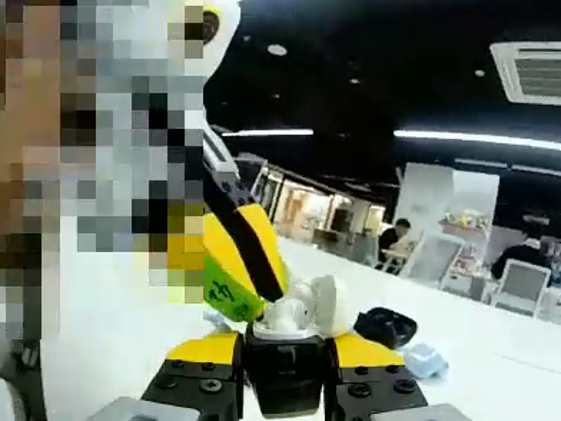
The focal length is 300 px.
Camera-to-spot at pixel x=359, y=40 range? 2.55 metres
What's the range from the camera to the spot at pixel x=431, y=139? 4.29 metres
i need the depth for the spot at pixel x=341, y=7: 2.18 metres
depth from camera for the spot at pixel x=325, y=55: 2.99 metres
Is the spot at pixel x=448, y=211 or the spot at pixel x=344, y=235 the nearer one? the spot at pixel x=448, y=211
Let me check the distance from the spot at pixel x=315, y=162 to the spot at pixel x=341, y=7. 3.52 metres
